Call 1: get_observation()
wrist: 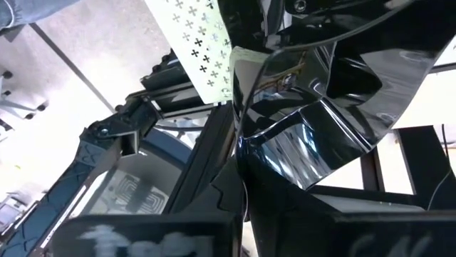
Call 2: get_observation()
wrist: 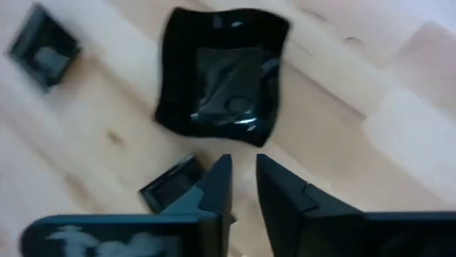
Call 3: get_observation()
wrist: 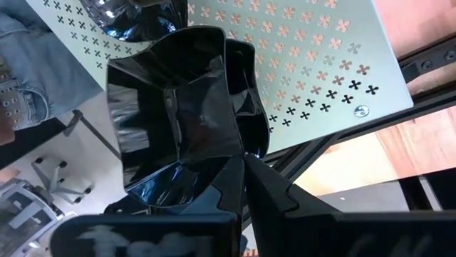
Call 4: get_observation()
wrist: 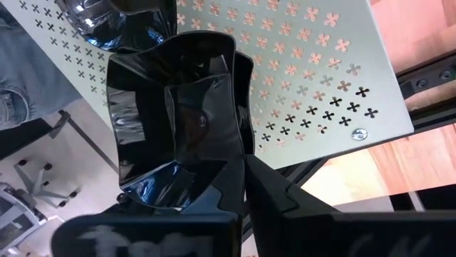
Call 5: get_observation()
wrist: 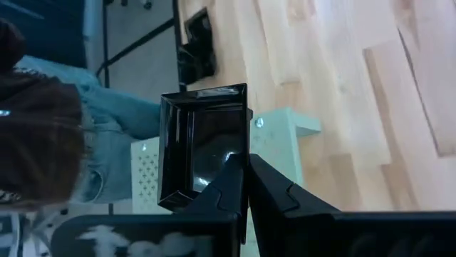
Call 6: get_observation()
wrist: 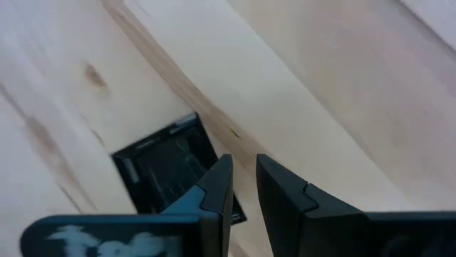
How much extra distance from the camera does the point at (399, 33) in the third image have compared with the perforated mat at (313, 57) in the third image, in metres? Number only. 0.10
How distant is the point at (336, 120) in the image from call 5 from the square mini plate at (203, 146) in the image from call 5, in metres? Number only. 0.25
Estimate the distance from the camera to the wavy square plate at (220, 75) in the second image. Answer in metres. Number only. 0.19
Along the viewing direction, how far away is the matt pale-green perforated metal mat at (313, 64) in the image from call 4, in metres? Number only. 0.14
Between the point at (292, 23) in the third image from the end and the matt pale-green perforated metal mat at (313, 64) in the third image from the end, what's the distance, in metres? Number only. 0.03
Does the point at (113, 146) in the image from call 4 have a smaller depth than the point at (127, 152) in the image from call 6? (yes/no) No
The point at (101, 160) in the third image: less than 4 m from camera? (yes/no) Yes
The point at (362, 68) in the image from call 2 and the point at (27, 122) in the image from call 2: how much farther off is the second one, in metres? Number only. 0.08
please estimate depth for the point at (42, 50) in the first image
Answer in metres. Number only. 1.79
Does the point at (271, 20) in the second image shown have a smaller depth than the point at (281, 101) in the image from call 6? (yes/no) No
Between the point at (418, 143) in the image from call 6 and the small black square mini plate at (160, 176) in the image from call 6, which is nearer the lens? point at (418, 143) in the image from call 6
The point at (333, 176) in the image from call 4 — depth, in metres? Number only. 0.37
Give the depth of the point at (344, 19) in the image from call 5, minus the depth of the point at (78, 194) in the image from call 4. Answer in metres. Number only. -2.16
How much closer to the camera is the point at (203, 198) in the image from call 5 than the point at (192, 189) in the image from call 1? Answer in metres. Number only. 0.14
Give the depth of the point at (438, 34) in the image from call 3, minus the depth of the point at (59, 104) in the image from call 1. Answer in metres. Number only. -2.04
